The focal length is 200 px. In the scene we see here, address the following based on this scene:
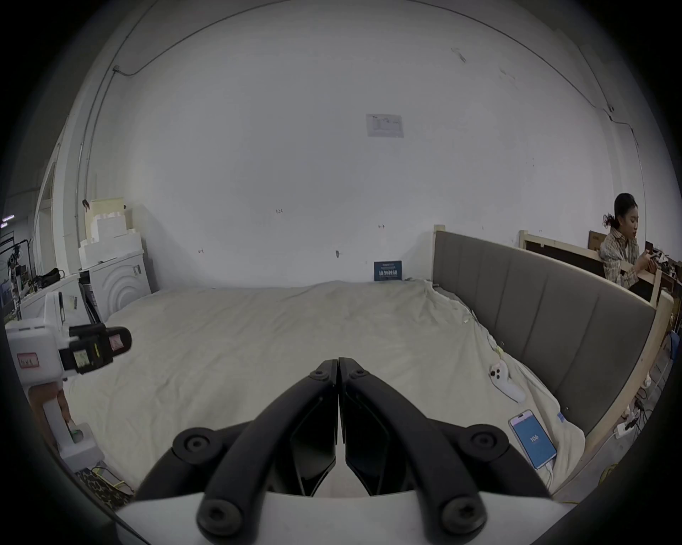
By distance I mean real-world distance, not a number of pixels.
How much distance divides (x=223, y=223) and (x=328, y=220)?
0.709 meters

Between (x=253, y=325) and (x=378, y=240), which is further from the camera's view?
(x=378, y=240)

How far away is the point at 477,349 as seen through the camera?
488mm

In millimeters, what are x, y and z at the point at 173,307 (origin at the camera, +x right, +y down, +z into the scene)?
(-965, 195, 888)

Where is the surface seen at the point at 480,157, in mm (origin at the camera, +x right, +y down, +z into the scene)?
(948, -789, 1011)

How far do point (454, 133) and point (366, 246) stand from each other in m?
0.984

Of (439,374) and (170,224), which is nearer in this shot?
(439,374)

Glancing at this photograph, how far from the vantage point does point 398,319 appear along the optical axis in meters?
0.735

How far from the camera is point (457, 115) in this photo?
931mm

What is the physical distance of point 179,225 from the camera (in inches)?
45.83

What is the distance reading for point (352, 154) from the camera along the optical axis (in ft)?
3.453

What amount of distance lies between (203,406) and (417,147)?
153.2 centimetres

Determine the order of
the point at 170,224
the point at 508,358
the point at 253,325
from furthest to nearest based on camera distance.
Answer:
the point at 170,224, the point at 253,325, the point at 508,358

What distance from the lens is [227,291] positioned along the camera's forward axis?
45.26 inches

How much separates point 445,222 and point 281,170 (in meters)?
1.070

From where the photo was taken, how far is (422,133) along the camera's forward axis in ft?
3.269

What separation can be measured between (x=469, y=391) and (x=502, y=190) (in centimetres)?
140.4

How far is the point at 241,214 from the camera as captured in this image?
1.153m

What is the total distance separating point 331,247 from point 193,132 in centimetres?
136.1

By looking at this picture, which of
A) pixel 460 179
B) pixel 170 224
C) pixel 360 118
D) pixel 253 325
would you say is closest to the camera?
pixel 253 325

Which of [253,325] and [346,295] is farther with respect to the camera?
[346,295]

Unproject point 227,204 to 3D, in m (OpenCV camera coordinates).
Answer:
(-0.741, -0.451, 1.132)

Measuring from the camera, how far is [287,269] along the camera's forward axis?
1248 mm
